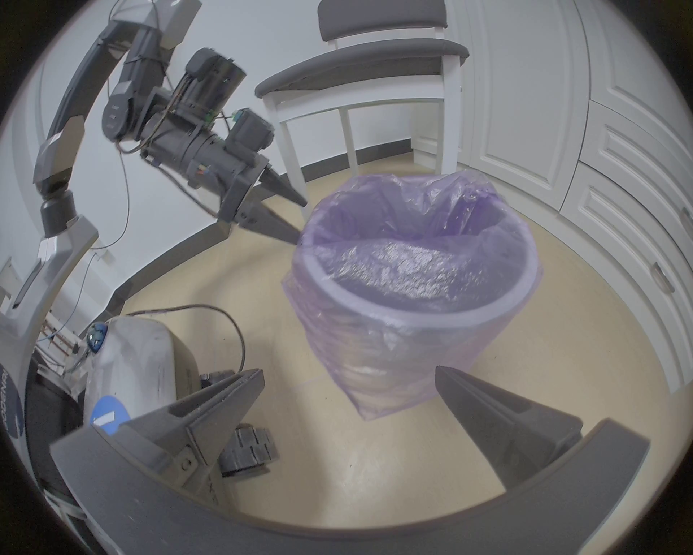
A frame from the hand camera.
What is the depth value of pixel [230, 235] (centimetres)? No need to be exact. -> 77
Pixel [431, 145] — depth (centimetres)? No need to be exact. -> 74
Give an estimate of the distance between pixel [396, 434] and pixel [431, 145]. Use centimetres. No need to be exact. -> 107
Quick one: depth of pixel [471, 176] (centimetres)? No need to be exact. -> 18
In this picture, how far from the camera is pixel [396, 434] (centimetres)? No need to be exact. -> 23
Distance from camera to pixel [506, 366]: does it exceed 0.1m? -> Yep
